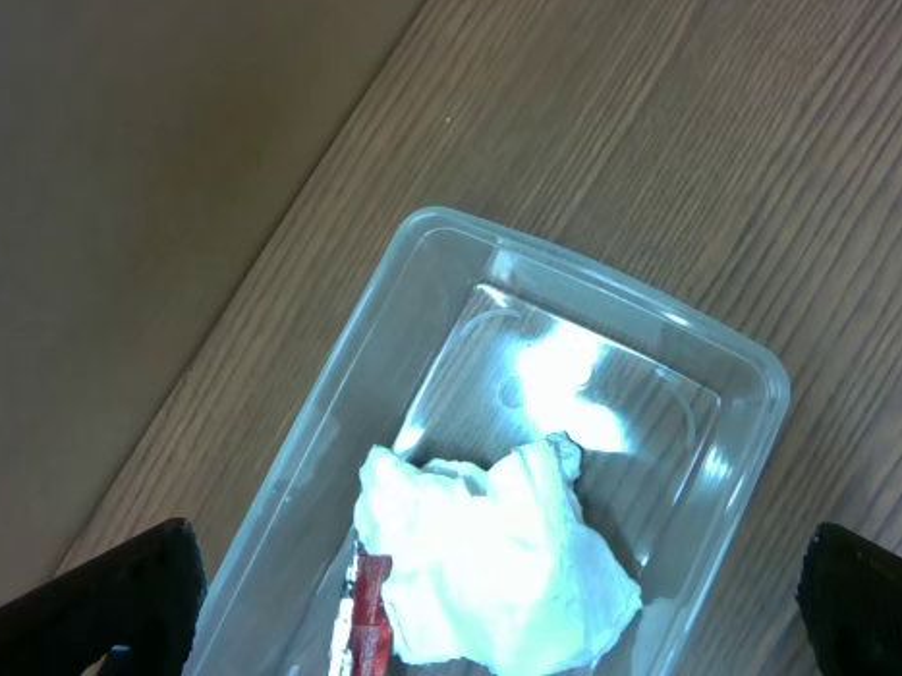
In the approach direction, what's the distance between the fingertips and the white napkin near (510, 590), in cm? roughly 15.8 cm
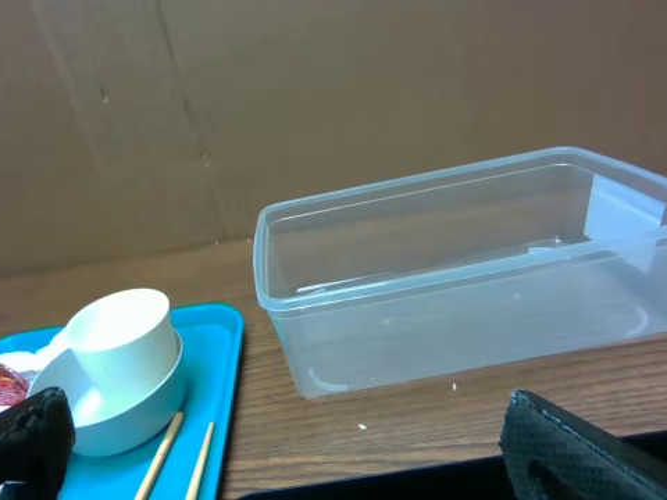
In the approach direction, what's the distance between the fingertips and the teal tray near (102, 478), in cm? roughly 14.7 cm
